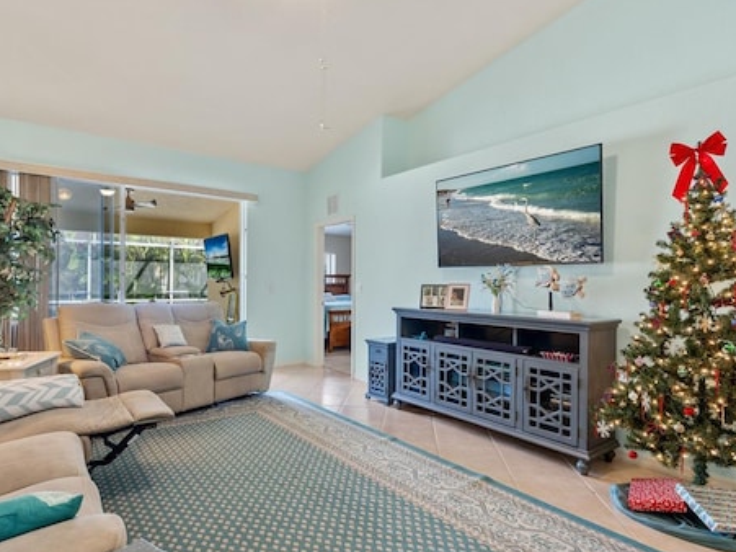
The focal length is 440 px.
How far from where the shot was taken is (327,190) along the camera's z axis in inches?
230

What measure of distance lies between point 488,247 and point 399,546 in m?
2.51

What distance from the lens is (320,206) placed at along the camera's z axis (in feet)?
19.5

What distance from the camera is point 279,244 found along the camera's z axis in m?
6.01

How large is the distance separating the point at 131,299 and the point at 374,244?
9.68 feet

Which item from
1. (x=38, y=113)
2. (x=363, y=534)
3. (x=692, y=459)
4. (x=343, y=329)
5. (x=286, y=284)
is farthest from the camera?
(x=343, y=329)

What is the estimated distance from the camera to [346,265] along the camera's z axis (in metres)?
10.1

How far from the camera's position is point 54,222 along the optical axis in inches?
167

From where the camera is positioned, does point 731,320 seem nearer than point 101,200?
Yes

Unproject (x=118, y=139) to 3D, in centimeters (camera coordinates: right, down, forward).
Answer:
(-278, -151, 468)

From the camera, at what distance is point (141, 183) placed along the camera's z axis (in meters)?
4.79

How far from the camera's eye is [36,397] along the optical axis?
223 cm

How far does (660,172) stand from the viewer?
300 centimetres

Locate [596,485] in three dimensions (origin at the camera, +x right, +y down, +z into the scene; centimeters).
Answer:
(134, 124, 271)

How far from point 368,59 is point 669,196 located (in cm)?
259

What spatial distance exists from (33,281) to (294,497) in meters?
3.03

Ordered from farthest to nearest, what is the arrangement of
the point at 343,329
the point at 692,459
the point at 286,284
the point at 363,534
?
the point at 343,329
the point at 286,284
the point at 692,459
the point at 363,534

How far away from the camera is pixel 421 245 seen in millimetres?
4530

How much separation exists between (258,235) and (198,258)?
0.92m

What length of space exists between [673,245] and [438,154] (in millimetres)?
2662

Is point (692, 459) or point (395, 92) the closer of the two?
point (692, 459)

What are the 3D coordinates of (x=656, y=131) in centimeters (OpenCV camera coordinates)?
(187, -94, 302)

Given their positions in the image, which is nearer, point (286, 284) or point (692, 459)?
point (692, 459)
